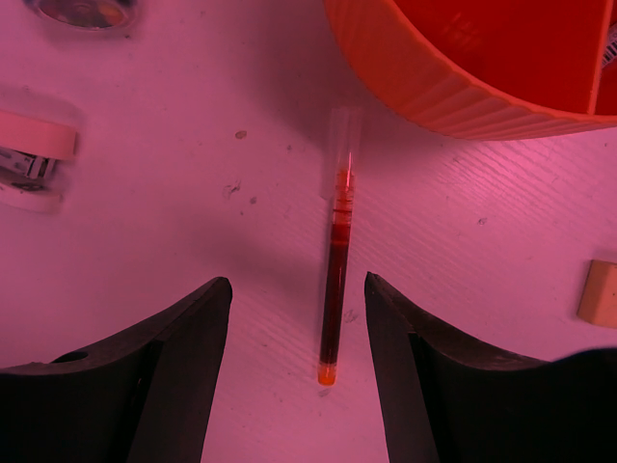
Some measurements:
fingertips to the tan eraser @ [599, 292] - 158 millimetres
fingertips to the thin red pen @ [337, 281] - 43 millimetres
